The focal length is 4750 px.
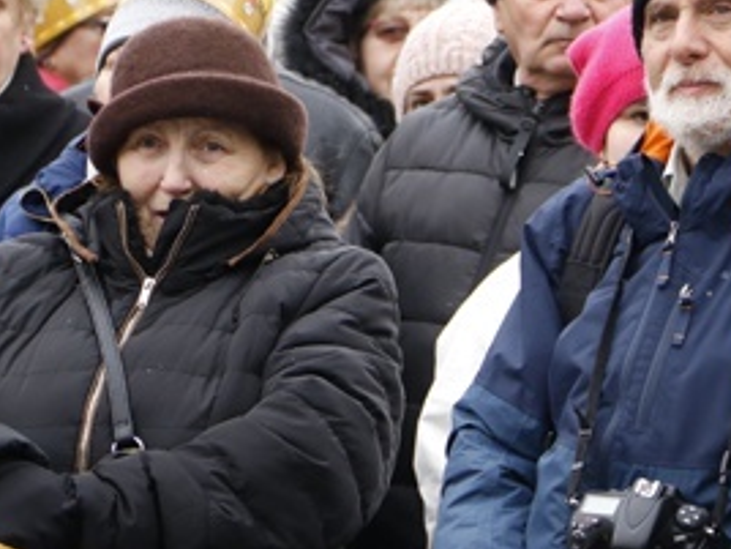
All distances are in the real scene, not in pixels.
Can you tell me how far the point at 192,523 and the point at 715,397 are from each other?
2.92 feet

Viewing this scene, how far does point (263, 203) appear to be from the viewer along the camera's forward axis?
306 inches

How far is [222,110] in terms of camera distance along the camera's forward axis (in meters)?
7.81

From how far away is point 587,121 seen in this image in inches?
331

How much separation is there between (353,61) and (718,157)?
5209mm

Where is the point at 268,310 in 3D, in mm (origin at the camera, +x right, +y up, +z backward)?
(-154, -56, -7561)

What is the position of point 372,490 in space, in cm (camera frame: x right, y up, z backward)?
(1, -35, -761)

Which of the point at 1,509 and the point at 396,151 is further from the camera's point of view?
the point at 396,151

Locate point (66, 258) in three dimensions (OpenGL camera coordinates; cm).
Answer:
(-49, 3, -786)

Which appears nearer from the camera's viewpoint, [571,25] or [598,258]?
[598,258]

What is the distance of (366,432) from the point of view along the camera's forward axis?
7529mm

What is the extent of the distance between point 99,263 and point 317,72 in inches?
175

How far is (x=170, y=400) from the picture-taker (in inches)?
294

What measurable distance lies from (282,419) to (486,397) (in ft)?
1.08

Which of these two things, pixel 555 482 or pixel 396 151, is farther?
pixel 396 151

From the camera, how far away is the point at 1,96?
1013 centimetres

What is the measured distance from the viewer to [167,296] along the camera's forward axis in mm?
7658

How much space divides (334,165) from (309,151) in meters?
0.13

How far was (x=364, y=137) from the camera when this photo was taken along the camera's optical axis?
34.8 feet

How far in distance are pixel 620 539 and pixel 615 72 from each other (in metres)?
1.85

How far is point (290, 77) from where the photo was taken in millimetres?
10682
